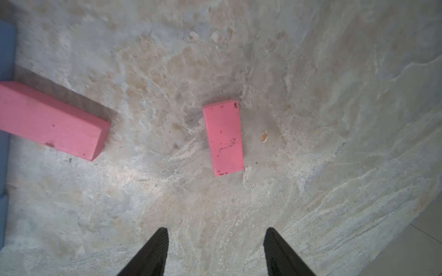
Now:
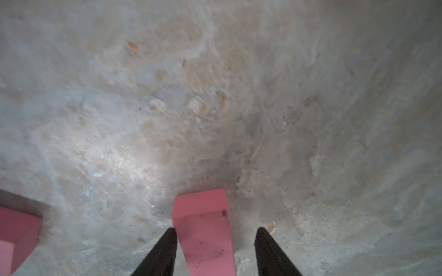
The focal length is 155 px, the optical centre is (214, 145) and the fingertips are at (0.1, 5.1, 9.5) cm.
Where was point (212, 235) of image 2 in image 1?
[228, 124]
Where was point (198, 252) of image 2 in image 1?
[219, 141]
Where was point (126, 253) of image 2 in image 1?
[164, 159]
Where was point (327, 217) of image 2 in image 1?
[300, 127]
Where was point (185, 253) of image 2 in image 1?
[210, 141]
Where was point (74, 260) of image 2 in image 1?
[125, 167]
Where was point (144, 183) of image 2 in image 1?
[181, 94]
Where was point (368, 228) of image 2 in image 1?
[328, 138]
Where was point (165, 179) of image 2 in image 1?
[195, 91]
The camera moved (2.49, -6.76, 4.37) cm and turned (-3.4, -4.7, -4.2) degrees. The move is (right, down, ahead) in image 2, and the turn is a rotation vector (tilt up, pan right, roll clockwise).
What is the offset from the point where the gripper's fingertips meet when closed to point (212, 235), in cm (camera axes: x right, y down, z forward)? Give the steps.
Match in image 1: (228, 124)
Lens distortion: small
With the camera's turn undone = (228, 124) rotated by (3.4, 4.7, 4.2) degrees = (243, 116)
Parallax in y = 116 - 235 = -119 px
Pixels from centre = 116 - 145 = -29 px
Depth = (focal length * move down - pixels from centre * move ahead) / parallax = (155 * (-6.76) - (-29) * 4.37) / (-119) = (-1047.8 - (-126.73)) / (-119) = -921.07 / (-119) = 7.7 cm
Right of the camera ~ -0.1 cm
Down from the camera ~ 4.2 cm
From the fingertips = (right, down, depth) - fingertips = (-0.1, 4.2, 7.7) - (0.1, 5.1, 9.5) = (-0.2, -0.9, -1.8) cm
Between the fingers? maybe
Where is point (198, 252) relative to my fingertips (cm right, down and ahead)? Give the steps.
Match in image 1: (219, 141)
Lens distortion: small
With the camera's turn undone = (219, 141) rotated by (3.4, 4.7, 4.2) degrees = (232, 133)
Parallax in y = 133 - 252 = -119 px
Pixels from centre = 133 - 145 = -12 px
Depth = (focal length * move down - pixels from centre * move ahead) / parallax = (155 * (-6.76) - (-12) * 4.37) / (-119) = (-1047.8 - (-52.44)) / (-119) = -995.36 / (-119) = 8.4 cm
Right of the camera ~ -0.9 cm
Down from the camera ~ 5.4 cm
From the fingertips = (right, down, depth) - fingertips = (-0.9, 5.4, 8.4) - (0.1, 5.1, 9.5) = (-1.0, 0.3, -1.1) cm
Between the fingers? yes
